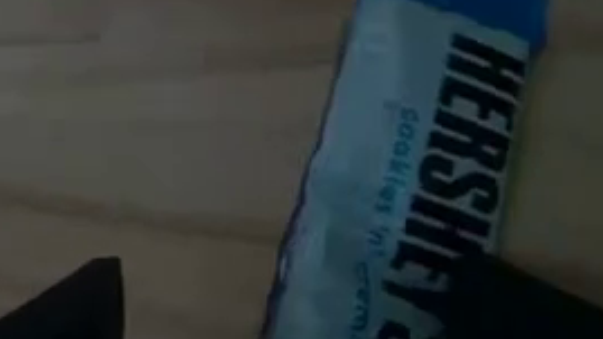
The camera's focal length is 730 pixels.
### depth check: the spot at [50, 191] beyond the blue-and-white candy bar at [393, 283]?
yes

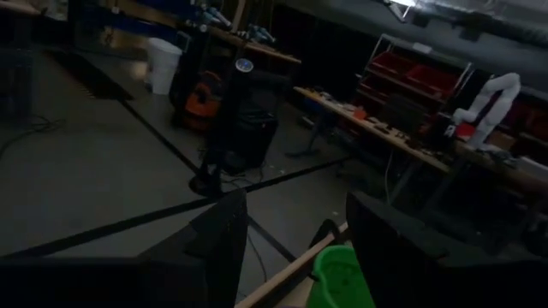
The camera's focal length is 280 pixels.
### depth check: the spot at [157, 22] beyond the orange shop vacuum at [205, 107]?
yes

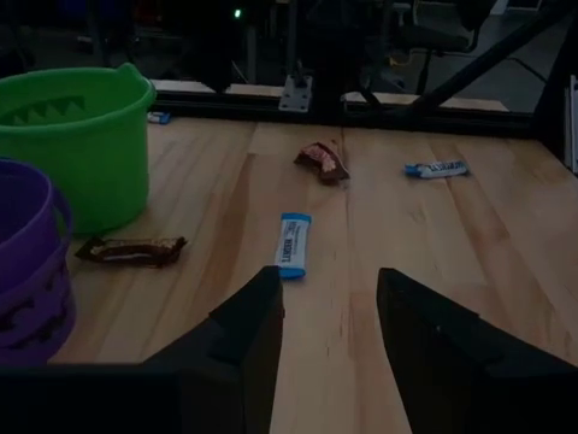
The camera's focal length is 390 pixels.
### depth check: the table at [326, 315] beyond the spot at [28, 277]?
yes

